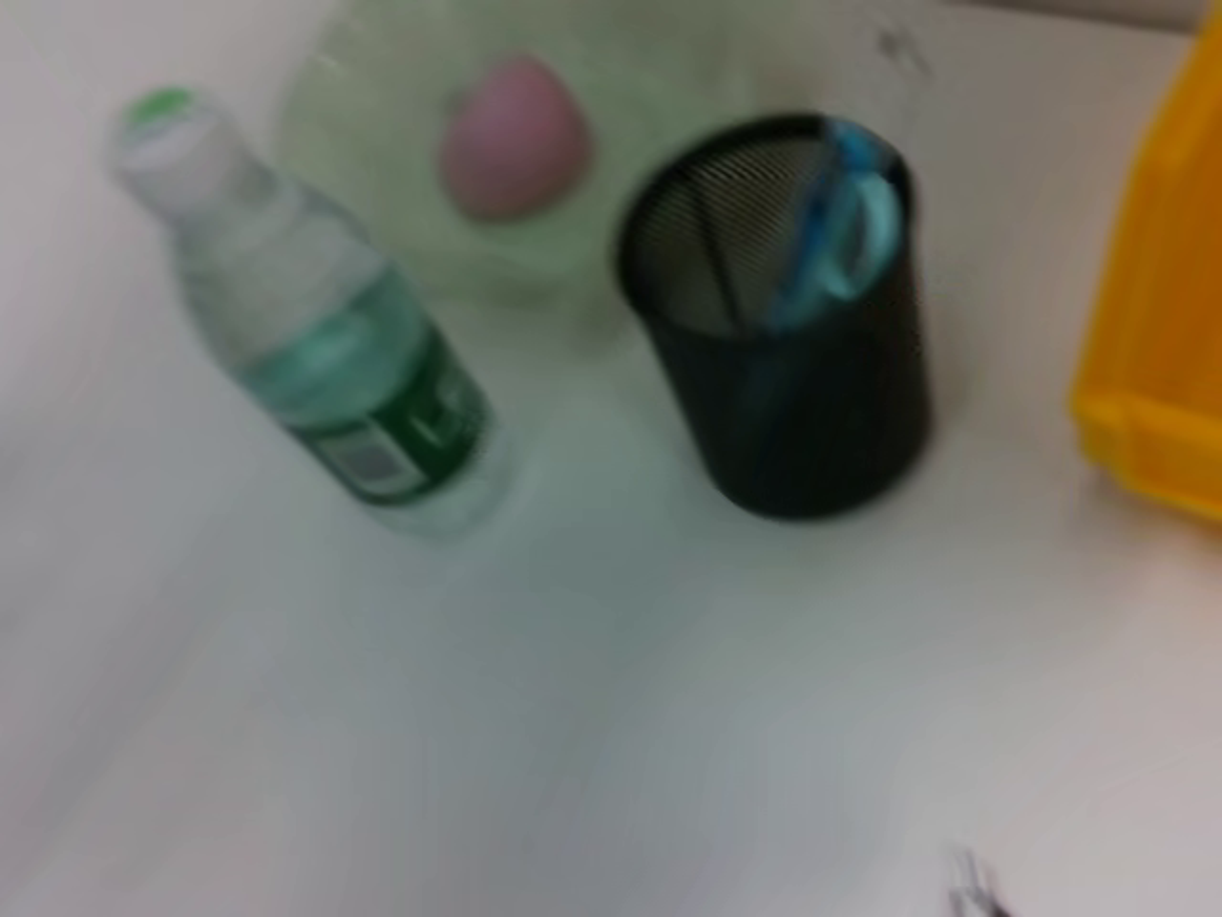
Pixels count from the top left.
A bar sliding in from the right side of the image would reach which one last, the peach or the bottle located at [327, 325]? The bottle
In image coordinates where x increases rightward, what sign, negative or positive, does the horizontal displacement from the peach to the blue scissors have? Positive
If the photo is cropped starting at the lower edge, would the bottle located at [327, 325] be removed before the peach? Yes
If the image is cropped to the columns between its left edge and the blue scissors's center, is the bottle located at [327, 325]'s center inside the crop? Yes
